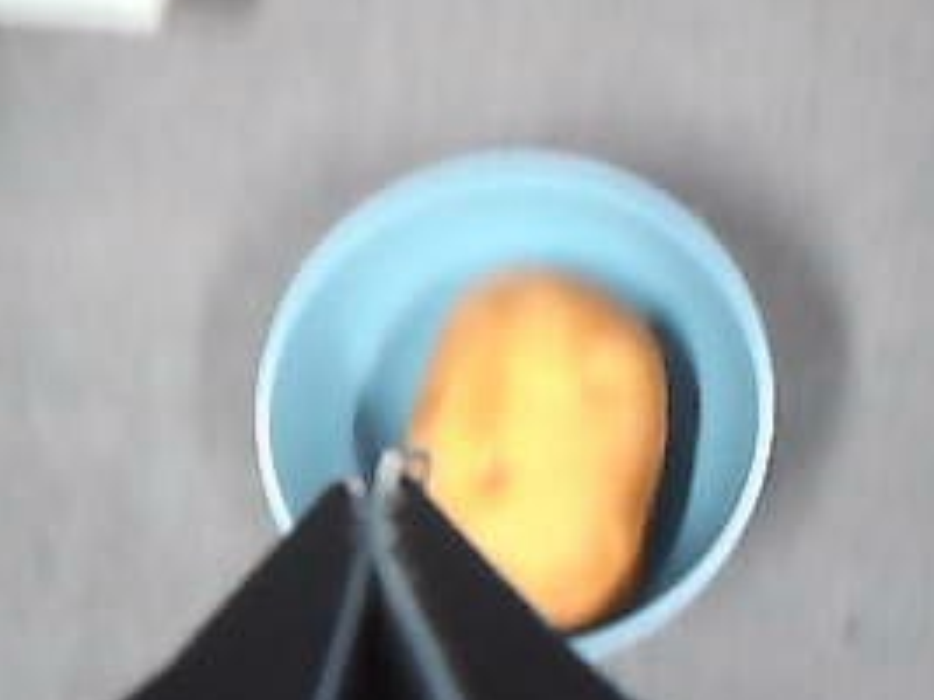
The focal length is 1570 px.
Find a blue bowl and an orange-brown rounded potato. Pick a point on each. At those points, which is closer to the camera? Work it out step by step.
Blue bowl: at (369, 302), depth ≈ 40.1 cm
Orange-brown rounded potato: at (540, 425), depth ≈ 35.6 cm
Compare the depths: 35.6 < 40.1
Answer: orange-brown rounded potato
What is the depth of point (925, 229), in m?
0.41
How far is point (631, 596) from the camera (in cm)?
36.8
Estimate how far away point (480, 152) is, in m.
0.45
